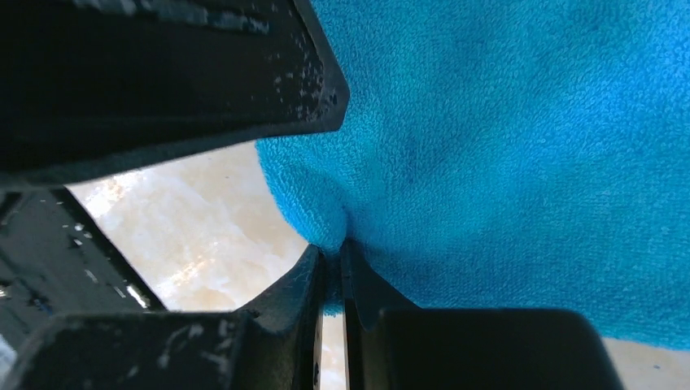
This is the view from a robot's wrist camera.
What lateral correction lines the TCP up with the royal-blue towel @ <499, 172>? Roughly is fine. Tell me briefly.

Roughly 5 cm to the right.

How far into the scene is the royal-blue towel @ <499, 172>, counting from the camera? Roughly is fine. Answer in a sentence.

It's roughly 12 cm from the lens.

